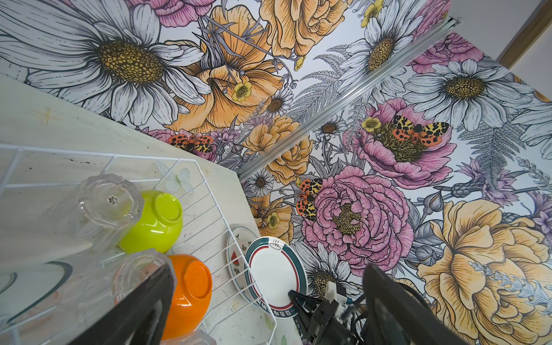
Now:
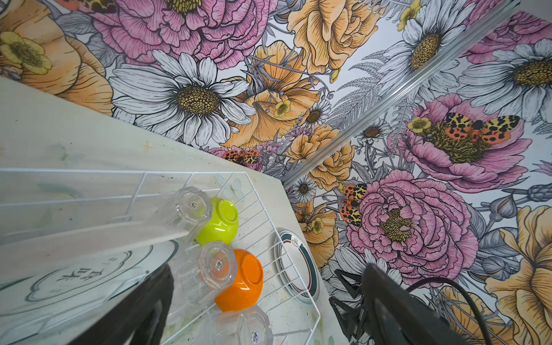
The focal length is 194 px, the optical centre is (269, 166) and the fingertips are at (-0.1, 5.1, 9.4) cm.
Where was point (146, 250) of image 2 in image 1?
[6, 280]
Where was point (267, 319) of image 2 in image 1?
[214, 342]
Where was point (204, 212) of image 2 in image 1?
[130, 211]
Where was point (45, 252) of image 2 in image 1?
out of view
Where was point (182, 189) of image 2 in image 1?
[94, 177]
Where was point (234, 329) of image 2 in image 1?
out of view
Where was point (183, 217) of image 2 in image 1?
[91, 219]
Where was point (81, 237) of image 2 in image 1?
out of view
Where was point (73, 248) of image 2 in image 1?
out of view
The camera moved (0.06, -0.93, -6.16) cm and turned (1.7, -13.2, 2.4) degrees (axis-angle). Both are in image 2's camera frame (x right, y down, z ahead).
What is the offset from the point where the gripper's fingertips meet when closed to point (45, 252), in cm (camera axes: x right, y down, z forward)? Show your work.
Same point in image 1: out of view, so can't triangulate
Estimated depth ≈ 12.5 cm
Right of the camera ≈ -14.4 cm
Down from the camera ≈ 5.2 cm
From the fingertips = (right, down, depth) − fingertips = (-14.4, 5.2, 12.5) − (-0.1, 5.1, 9.4) = (-14.3, 0.1, 3.1) cm
Is that point where the fingertips would close? no
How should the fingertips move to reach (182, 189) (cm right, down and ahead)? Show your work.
Same point in image 1: (94, 177)
Lens distortion: small
With the camera's turn undone = (94, 177) rotated by (-1.7, 13.2, -2.4) degrees = (162, 186)
Shift in x = 162 − 182 = -20 px
Pixels from centre = 162 − 269 = -107 px
Depth = (focal length × move right − pixels from centre × move ahead) / shift = (194 × 0.06 − (-107) × (-6.16)) / (-20) = (11.64 − 659.12) / (-20) = -647.48 / (-20) = 32.4 cm
Right of the camera ≈ -14.5 cm
Down from the camera ≈ 3.6 cm
From the fingertips = (right, down, depth) − fingertips = (-14.5, 3.6, 32.4) − (-0.1, 5.1, 9.4) = (-14.4, -1.5, 23.0) cm
Is that point where the fingertips would close? no
